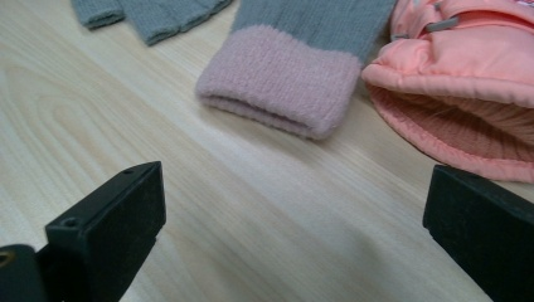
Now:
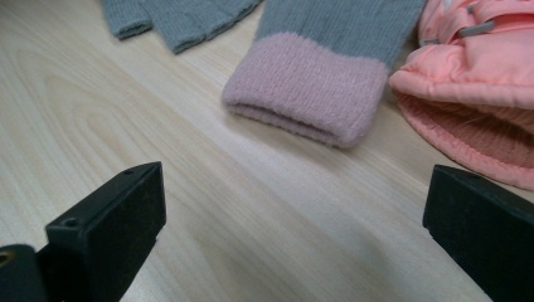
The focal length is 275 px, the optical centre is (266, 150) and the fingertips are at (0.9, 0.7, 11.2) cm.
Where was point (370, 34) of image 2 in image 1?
[344, 29]
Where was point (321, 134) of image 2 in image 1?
[295, 125]
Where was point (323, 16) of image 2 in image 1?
[298, 11]
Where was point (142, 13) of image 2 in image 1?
[114, 2]
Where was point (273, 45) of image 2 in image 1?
[248, 38]
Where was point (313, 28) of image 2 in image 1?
[288, 22]
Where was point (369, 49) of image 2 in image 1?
[343, 43]
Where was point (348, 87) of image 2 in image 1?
[321, 79]
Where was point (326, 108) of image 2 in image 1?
[300, 100]
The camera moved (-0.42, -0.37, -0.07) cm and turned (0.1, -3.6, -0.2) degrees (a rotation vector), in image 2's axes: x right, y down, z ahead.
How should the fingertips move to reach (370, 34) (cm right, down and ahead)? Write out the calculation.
In image 1: (344, 29)
Lens distortion: small
Corrected for the turn = (344, 29) rotated by (-0.1, 3.6, 0.2) degrees = (363, 27)
Shift in x = 363 - 370 = -7 px, too small to triangulate
Depth ≈ 16.4 cm
Right of the camera = (x - centre x) · depth / focal length = (370 - 266) · 16.4 / 275 = 6.2 cm
Down from the camera = (y - centre y) · depth / focal length = (34 - 150) · 16.4 / 275 = -6.9 cm
From the fingertips = (right, down, depth) - fingertips = (6.2, -6.9, 16.4) - (0.9, 0.7, 11.2) = (5.3, -7.6, 5.2) cm
Between the fingers? no
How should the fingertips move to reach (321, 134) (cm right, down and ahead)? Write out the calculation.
In image 1: (295, 125)
Lens distortion: small
Corrected for the turn = (295, 125) rotated by (-0.1, 3.6, 0.2) degrees = (313, 125)
Shift in y = 125 - 134 = -9 px, too small to triangulate
Depth ≈ 13.8 cm
Right of the camera = (x - centre x) · depth / focal length = (321 - 266) · 13.8 / 275 = 2.8 cm
Down from the camera = (y - centre y) · depth / focal length = (134 - 150) · 13.8 / 275 = -0.8 cm
From the fingertips = (right, down, depth) - fingertips = (2.8, -0.8, 13.8) - (0.9, 0.7, 11.2) = (1.9, -1.5, 2.6) cm
Between the fingers? no
